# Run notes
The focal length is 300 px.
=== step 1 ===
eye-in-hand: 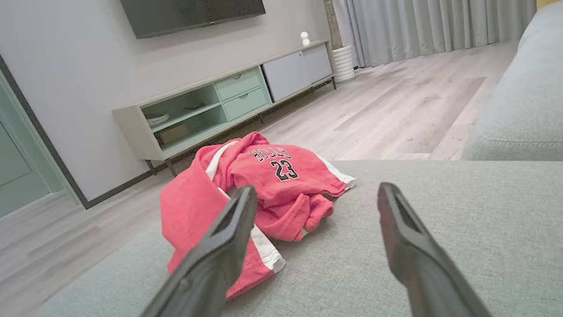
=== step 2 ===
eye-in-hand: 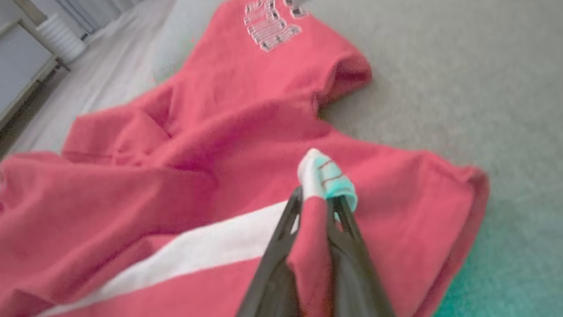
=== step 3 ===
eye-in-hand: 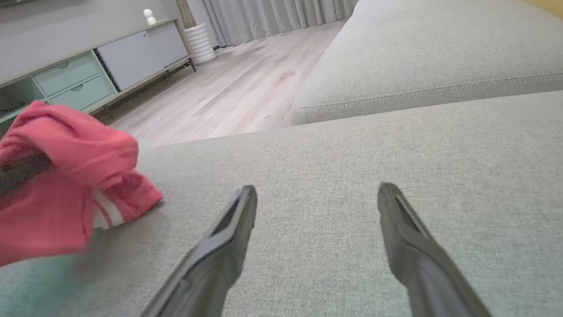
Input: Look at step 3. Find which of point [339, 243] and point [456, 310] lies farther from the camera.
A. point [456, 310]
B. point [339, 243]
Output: B
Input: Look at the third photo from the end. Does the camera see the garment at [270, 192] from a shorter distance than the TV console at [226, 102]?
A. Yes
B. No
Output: A
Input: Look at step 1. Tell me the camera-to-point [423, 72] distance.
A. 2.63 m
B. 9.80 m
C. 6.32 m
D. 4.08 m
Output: A
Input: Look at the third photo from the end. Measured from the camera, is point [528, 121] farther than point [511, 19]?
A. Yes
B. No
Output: B
